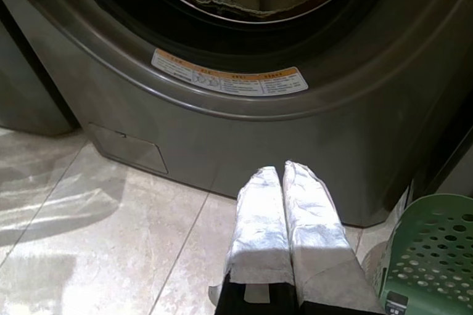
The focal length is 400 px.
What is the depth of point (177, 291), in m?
0.772
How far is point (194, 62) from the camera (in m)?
0.588
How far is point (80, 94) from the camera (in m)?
0.707
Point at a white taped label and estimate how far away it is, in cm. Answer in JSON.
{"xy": [283, 82], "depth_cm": 56.2}
